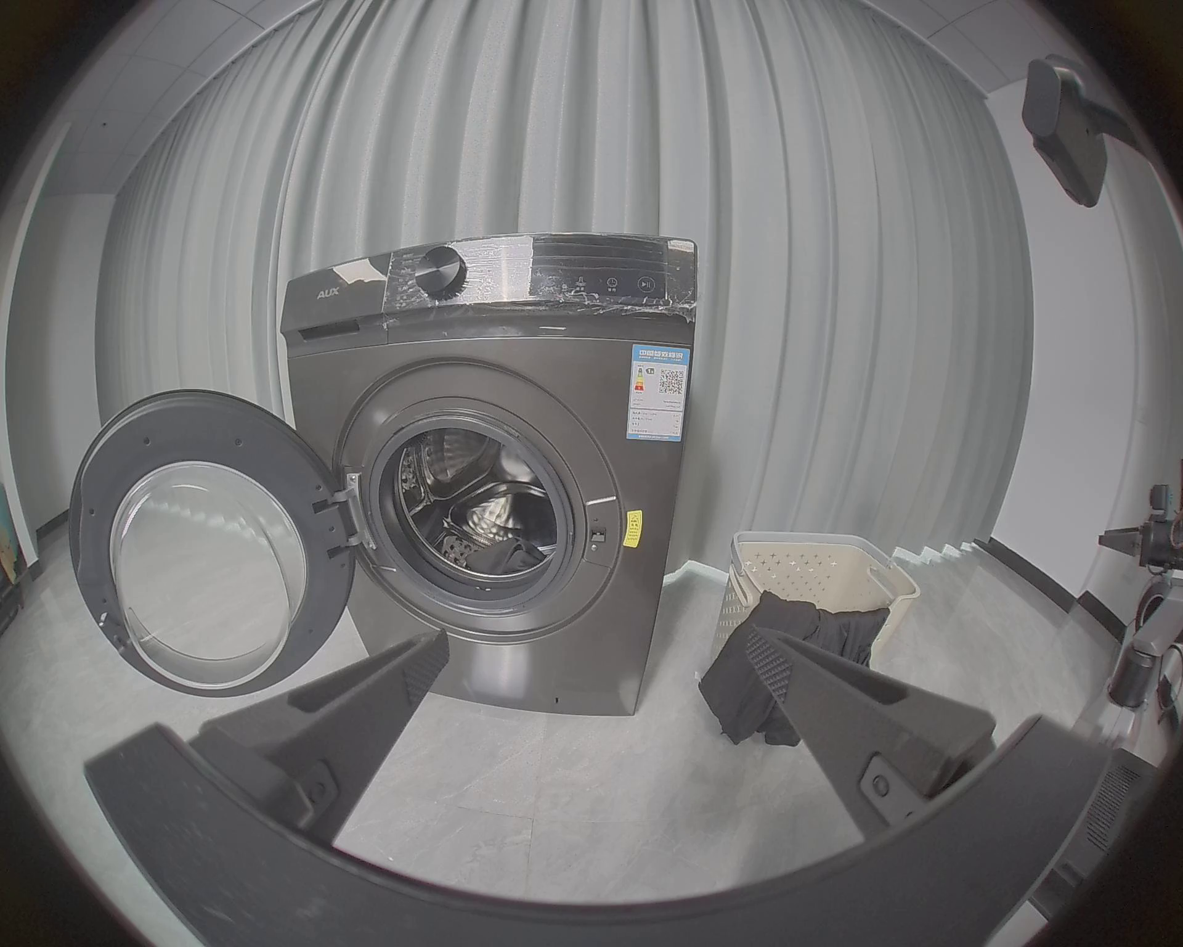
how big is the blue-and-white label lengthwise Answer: About 4.3 in
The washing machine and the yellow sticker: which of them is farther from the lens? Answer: The washing machine
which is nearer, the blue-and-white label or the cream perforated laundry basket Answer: The blue-and-white label
